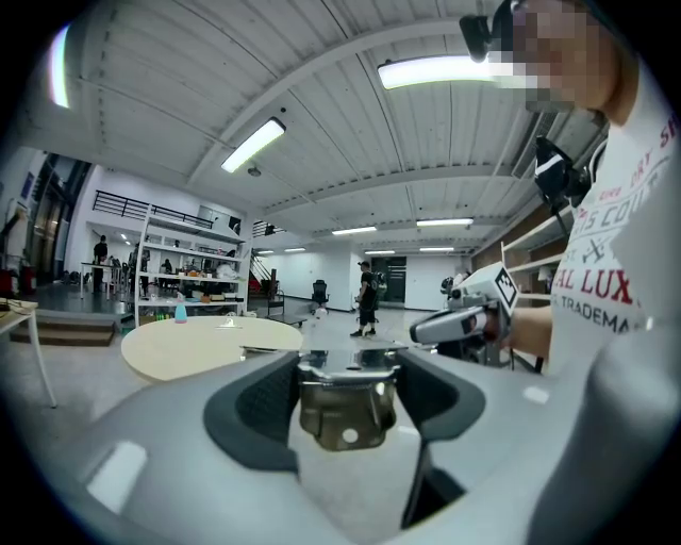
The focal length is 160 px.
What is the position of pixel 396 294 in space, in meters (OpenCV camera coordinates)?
(1.764, 0.716, 5.050)

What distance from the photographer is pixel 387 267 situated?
5.251 metres

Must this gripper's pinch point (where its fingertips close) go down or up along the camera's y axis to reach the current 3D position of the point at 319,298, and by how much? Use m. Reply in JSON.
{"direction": "down", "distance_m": 0.791}

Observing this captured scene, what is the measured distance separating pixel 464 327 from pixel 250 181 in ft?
11.015

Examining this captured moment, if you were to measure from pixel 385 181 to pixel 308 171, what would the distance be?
4.079 ft

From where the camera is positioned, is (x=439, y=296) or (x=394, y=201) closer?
(x=394, y=201)

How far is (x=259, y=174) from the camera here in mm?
1803

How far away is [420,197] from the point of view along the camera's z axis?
2729 millimetres

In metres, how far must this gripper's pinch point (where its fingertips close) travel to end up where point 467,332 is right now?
0.167

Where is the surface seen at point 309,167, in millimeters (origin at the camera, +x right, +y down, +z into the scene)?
(-509, -1618, 2196)

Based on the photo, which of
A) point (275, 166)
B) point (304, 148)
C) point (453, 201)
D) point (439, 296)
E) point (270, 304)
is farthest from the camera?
point (439, 296)

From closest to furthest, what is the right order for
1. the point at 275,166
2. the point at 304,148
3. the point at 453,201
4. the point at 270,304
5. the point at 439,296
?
the point at 304,148 → the point at 275,166 → the point at 453,201 → the point at 270,304 → the point at 439,296

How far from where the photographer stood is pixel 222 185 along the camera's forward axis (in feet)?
7.972

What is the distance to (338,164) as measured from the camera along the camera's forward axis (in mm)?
2123

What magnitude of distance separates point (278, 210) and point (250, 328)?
3.081 meters

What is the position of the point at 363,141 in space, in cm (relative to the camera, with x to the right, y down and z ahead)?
(26.1, -162.0, 164.6)

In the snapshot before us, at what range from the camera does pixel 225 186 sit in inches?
97.87

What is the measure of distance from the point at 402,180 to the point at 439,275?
3.712 meters

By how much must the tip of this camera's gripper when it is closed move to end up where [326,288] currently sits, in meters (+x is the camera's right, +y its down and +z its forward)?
(-0.532, 0.491, 5.096)

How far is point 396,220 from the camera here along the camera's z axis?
3.874 m

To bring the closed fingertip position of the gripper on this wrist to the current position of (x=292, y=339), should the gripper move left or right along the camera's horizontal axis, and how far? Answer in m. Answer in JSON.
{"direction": "left", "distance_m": 0.293}

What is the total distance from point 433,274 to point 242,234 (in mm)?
5458

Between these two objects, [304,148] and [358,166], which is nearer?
[304,148]

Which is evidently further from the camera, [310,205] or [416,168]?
[310,205]

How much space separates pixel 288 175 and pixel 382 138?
5.183 ft

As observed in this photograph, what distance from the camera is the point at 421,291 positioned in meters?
4.860

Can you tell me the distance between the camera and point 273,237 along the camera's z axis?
5399mm
